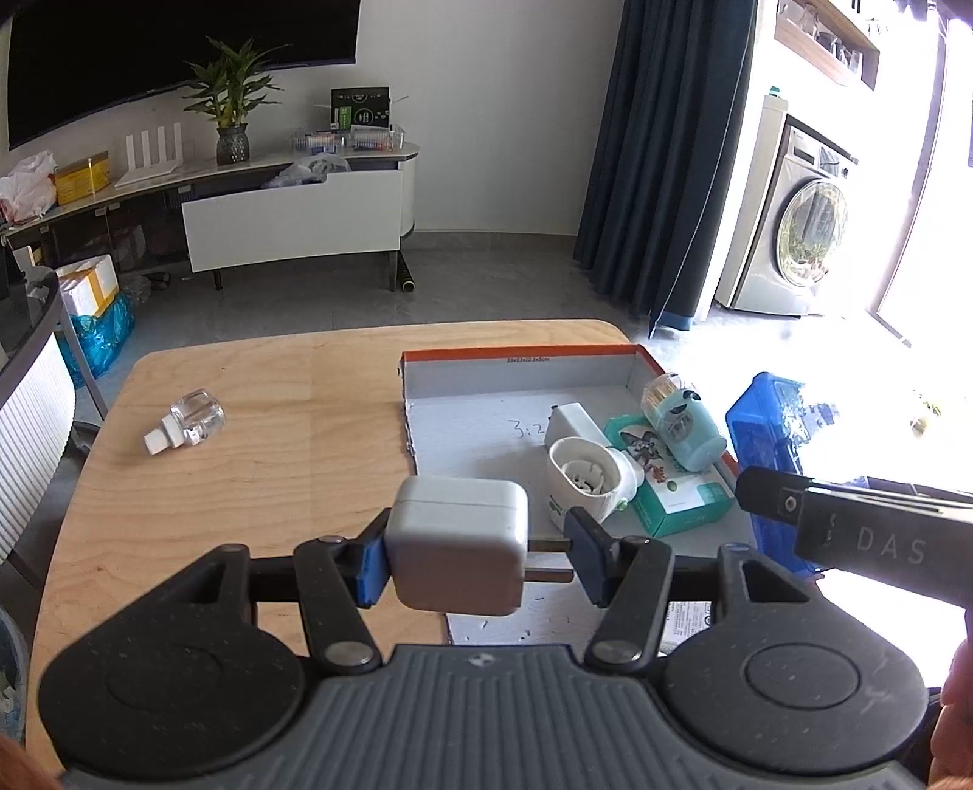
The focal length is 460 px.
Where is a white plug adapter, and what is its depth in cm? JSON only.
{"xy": [454, 536], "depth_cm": 11.3}
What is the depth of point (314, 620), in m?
0.067
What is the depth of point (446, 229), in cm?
158.6
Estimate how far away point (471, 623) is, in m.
0.239
